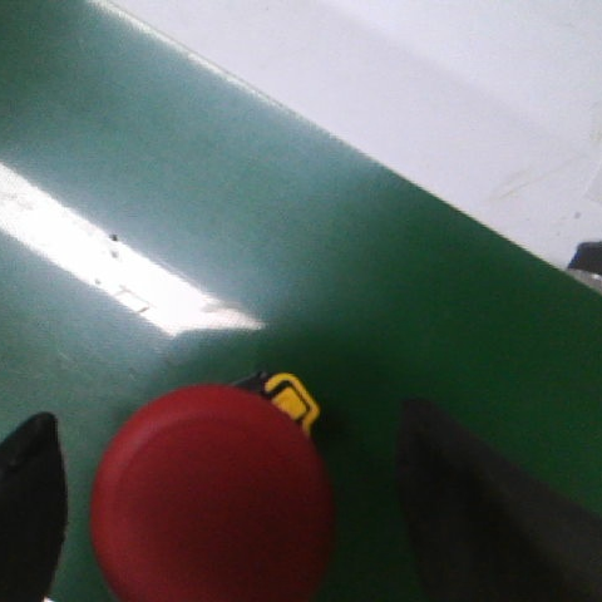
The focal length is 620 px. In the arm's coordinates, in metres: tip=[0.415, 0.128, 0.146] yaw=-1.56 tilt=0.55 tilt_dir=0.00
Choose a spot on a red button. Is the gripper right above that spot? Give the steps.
Red button: pixel (212, 508)
Going straight down, the gripper lands at: (240, 455)
Offset right in the picture ≈ -0.005 m
Offset up in the picture ≈ -0.008 m
Picture right, in the arm's axes = (cos(yaw), sin(yaw)) = (cos(-1.56), sin(-1.56)) = (0.011, -1.000)
Picture up, in the arm's axes = (-sin(yaw), cos(yaw)) = (1.000, 0.011)
Move = offset right · picture right + offset up · picture up = -0.005 · (0.011, -1.000) + (-0.008) · (1.000, 0.011) = (-0.008, 0.005) m
Target = tip + move = (0.415, 0.128) + (-0.008, 0.005) = (0.407, 0.133) m
Distance to move = √((-0.008)² + 0.005²) = 0.009 m
Lined up (within 0.02 m)? 0.009 < 0.02, so yes
